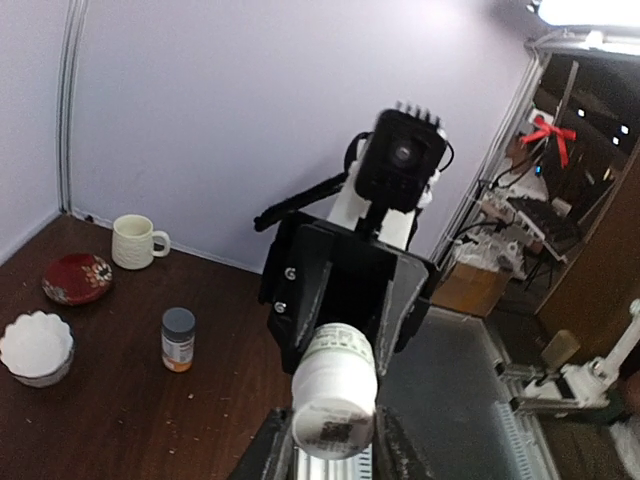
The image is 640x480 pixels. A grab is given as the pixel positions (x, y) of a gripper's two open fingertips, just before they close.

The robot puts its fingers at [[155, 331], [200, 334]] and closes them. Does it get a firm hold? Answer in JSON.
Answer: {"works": true}

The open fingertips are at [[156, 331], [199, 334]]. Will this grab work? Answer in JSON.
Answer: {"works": true}

